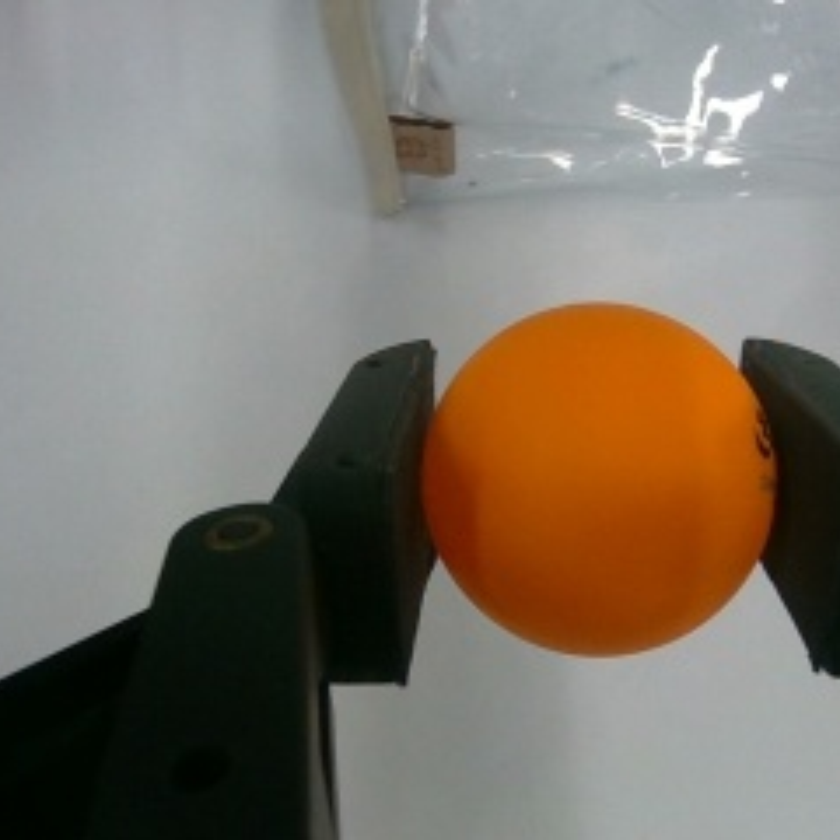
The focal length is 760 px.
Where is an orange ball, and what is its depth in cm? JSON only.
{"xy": [600, 474], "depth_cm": 8.5}
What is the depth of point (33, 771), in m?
0.062
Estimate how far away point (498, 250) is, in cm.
26.1
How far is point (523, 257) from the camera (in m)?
0.260
